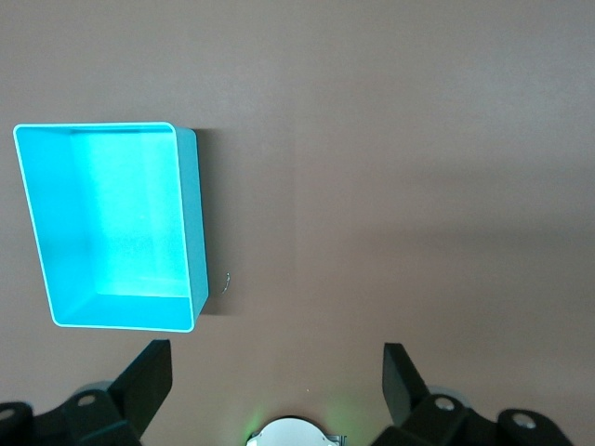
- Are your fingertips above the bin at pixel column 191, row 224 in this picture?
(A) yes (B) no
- B
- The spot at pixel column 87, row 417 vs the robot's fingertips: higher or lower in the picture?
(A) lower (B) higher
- A
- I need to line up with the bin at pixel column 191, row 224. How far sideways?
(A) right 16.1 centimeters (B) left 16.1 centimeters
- B
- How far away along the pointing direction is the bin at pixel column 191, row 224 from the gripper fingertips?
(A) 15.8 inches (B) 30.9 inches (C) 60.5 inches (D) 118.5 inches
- A
